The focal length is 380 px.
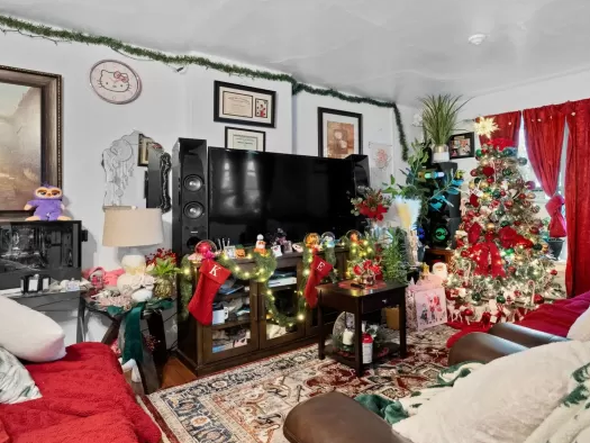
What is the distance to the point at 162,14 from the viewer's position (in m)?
2.60

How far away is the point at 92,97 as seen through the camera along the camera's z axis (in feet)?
9.71

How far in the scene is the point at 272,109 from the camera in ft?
11.8

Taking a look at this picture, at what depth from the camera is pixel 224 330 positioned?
3.02 meters

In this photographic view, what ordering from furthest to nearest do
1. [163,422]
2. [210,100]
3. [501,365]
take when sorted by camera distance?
[210,100] → [163,422] → [501,365]

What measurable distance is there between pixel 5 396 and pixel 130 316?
3.75ft

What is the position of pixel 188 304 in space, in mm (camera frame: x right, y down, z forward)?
(-772, 601, 2849)

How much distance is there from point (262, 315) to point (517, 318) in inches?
91.7

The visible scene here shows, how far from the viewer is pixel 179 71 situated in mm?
3313

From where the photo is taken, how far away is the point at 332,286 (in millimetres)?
3004

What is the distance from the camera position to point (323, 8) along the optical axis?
2496 mm

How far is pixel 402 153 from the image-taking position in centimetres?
474

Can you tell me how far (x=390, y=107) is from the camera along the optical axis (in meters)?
4.65

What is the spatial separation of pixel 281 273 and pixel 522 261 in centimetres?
219

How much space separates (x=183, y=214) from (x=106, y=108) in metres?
1.03

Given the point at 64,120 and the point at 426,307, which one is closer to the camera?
the point at 64,120

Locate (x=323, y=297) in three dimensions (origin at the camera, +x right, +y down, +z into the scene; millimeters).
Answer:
(224, 585, 2962)

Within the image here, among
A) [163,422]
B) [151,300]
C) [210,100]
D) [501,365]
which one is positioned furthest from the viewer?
[210,100]

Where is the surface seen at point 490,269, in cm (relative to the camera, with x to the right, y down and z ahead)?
(182, 44, 347)

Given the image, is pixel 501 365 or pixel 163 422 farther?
pixel 163 422

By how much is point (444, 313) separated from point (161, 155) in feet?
9.89

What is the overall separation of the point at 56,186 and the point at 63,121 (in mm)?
473

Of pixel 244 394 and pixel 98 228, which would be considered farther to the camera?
pixel 98 228
